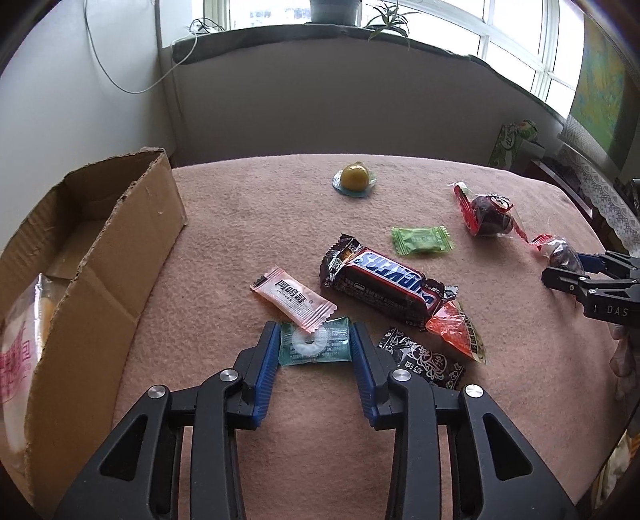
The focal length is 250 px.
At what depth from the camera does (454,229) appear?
0.18 m

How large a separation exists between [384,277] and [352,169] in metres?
0.12

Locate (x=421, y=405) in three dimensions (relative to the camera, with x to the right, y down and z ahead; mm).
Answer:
(32, 42, 61)

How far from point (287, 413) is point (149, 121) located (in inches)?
25.01

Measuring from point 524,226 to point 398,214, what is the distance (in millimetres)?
166

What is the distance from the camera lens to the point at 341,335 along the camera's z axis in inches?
4.76

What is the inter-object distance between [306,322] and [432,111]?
0.77m

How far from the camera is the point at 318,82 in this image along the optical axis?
0.50 m

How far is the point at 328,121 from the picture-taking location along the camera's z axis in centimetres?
59.8

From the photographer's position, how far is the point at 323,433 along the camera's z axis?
3.62 inches

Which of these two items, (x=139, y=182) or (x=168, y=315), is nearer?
(x=139, y=182)

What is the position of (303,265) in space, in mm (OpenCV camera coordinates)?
(-7, -1, 154)

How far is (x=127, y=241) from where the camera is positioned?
0.10 meters

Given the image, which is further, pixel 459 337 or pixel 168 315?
pixel 168 315

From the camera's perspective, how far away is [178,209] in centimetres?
16.1

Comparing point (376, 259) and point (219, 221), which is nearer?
point (376, 259)

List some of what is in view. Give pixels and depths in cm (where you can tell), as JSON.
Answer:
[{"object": "teal mint packet", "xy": [314, 347], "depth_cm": 11.7}, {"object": "window", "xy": [516, 48]}]

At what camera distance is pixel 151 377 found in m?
0.10
